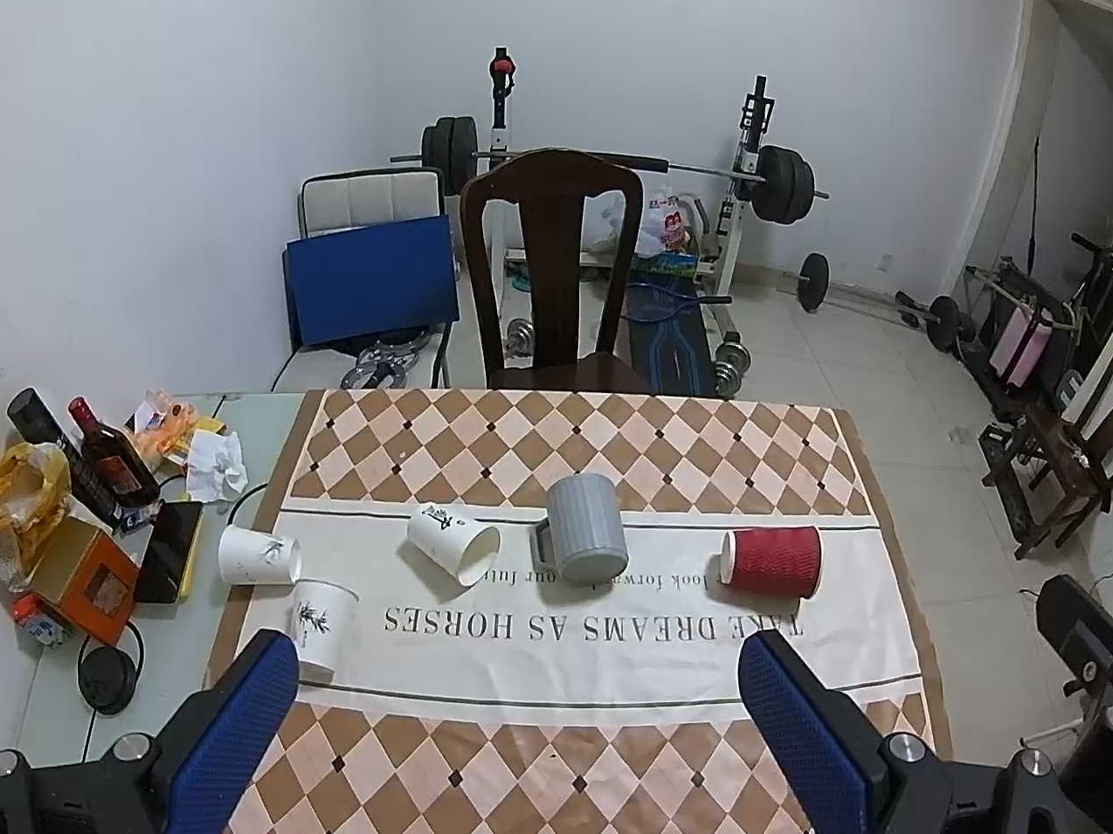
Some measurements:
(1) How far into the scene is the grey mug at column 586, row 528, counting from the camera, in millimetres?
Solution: Its depth is about 566 millimetres.
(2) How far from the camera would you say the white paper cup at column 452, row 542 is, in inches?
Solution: Maybe 22 inches.
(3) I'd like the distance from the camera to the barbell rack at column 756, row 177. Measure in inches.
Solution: Roughly 67 inches from the viewpoint.
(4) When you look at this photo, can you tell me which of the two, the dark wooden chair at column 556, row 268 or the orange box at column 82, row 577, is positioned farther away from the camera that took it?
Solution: Looks like the dark wooden chair.
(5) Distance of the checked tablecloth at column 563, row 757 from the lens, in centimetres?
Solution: About 48 centimetres.
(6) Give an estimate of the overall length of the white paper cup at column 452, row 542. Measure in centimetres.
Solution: I'd say 11 centimetres.
